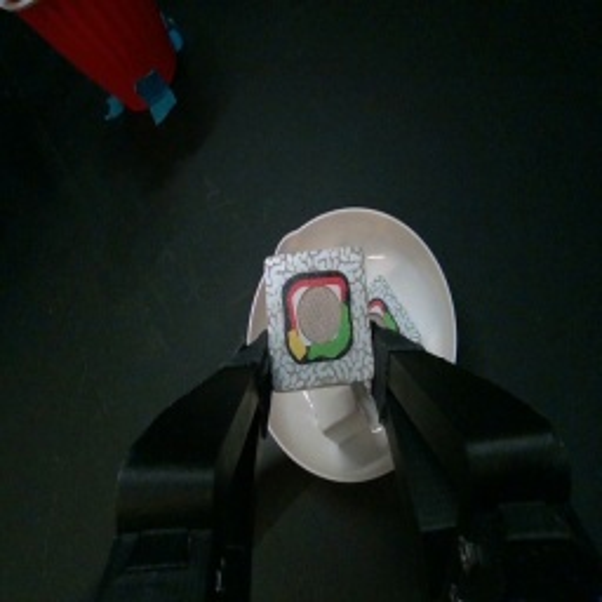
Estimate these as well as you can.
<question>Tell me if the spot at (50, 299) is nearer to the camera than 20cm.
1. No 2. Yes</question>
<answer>1</answer>
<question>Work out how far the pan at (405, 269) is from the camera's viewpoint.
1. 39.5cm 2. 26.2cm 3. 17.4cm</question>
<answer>2</answer>
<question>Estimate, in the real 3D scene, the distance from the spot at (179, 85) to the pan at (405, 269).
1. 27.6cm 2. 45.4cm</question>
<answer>1</answer>
